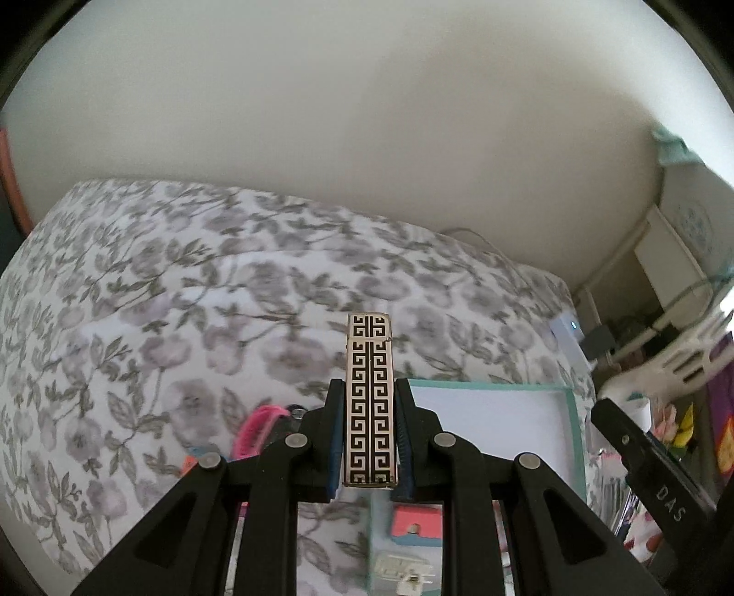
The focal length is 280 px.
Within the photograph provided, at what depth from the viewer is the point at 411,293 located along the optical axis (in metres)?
0.383

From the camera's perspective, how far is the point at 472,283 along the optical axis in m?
0.423

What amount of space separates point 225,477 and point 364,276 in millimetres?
336

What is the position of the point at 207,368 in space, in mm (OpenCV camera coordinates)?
(-172, 58, 269)

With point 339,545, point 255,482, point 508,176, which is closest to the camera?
point 255,482

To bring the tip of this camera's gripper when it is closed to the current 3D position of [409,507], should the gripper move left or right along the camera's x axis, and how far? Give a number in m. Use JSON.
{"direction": "right", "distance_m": 0.041}

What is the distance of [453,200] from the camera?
451 mm

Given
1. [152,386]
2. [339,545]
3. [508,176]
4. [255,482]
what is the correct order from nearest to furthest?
[255,482], [339,545], [152,386], [508,176]

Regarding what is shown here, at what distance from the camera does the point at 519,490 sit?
0.188 ft

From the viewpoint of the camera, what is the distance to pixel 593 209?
15.43 inches

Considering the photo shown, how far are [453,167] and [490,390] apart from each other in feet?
1.141

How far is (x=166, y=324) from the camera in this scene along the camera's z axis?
282 mm

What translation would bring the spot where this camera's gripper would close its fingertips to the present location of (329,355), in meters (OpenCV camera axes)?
(-0.040, 0.010, 0.175)

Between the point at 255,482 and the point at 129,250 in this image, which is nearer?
the point at 255,482

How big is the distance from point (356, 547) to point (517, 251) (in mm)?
566

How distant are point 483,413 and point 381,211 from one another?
37.2cm

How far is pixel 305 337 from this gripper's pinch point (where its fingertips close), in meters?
0.187

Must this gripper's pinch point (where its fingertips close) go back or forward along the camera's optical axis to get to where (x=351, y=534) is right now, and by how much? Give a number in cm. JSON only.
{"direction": "forward", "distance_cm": 7.9}

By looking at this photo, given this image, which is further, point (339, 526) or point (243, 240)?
point (243, 240)

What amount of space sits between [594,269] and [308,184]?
65.6 cm

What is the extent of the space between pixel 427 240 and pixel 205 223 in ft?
1.213

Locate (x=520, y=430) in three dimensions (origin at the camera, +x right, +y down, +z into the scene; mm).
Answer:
(197, 147, 298)

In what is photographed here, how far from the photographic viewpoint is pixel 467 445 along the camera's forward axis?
0.074 metres

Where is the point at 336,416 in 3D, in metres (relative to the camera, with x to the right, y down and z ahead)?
(-0.010, 0.036, 0.094)

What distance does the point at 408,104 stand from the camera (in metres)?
0.331

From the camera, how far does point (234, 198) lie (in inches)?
16.69

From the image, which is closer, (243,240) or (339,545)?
(339,545)
